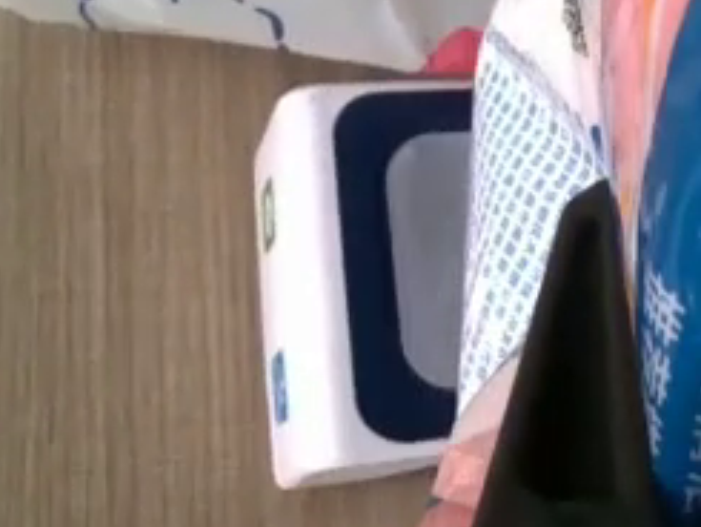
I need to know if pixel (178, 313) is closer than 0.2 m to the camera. No
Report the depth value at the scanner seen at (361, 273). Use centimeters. 21.8 cm
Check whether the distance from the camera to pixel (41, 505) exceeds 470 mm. No
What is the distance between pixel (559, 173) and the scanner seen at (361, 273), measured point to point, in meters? 0.102 m
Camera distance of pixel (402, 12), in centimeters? 21.9 cm
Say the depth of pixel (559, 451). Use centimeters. 7.8 cm
